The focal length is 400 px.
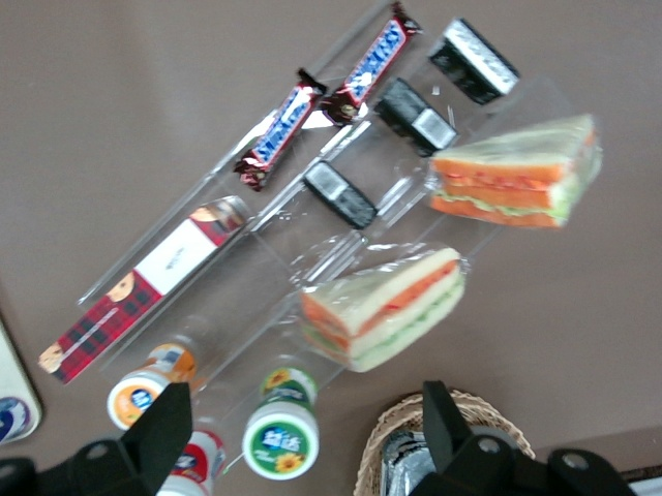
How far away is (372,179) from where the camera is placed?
0.488 metres

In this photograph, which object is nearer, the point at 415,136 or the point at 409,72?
the point at 415,136

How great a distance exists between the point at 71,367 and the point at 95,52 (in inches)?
14.06

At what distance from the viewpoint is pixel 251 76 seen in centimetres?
47.1

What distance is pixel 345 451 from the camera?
549 mm

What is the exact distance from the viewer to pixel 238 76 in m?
0.470

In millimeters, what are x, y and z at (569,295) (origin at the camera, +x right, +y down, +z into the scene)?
(309, 62, 523)

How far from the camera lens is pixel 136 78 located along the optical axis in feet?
1.534

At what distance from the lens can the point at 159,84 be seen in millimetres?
469

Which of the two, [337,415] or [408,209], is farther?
[337,415]

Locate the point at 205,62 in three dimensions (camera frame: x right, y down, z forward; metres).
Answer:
(-0.154, -0.220, 0.467)

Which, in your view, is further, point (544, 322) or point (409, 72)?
point (544, 322)

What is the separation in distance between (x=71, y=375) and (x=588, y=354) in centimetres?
62.8

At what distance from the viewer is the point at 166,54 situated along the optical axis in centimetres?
46.4

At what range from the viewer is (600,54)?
0.477 m

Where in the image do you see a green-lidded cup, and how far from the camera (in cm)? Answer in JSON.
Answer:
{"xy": [279, 439], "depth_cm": 29.1}

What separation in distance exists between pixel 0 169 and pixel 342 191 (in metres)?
0.434

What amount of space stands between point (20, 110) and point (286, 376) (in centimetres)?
44.8
